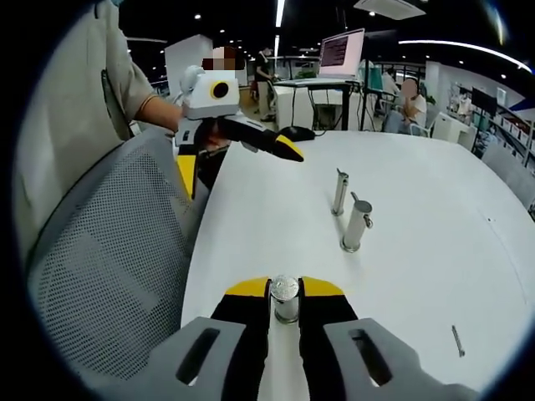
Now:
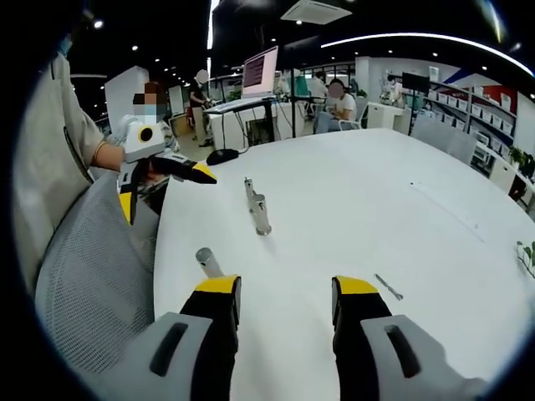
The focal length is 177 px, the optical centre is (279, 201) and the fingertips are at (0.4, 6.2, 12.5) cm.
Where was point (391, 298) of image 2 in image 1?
[455, 353]
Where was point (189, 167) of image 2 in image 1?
[270, 137]
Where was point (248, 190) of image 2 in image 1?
[341, 188]
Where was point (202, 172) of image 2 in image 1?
[287, 146]
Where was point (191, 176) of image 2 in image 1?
[270, 148]
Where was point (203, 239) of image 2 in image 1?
[260, 233]
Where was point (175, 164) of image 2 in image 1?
[250, 130]
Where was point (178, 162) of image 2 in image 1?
[256, 129]
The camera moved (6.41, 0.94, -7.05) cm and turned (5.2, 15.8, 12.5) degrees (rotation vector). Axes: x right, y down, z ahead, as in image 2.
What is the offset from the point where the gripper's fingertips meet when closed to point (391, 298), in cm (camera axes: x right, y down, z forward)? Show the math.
Same point in image 1: (455, 353)
Lens distortion: too large to triangulate
Depth: about 16.0 cm
Right of the camera: about 13.8 cm
Down from the camera: about 12.0 cm
From the fingertips = (right, down, depth) - fingertips = (13.8, 12.0, 16.0) - (0.4, 6.2, 12.5) = (13.4, 5.8, 3.5) cm
Between the fingers? no
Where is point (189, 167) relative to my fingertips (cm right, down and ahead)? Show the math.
Same point in image 1: (270, 137)
Lens distortion: too large to triangulate
Depth: about 25.1 cm
Right of the camera: about -14.3 cm
Down from the camera: about -5.4 cm
From the fingertips = (right, down, depth) - fingertips = (-14.3, -5.4, 25.1) - (0.4, 6.2, 12.5) = (-14.7, -11.6, 12.6) cm
Between the fingers? no
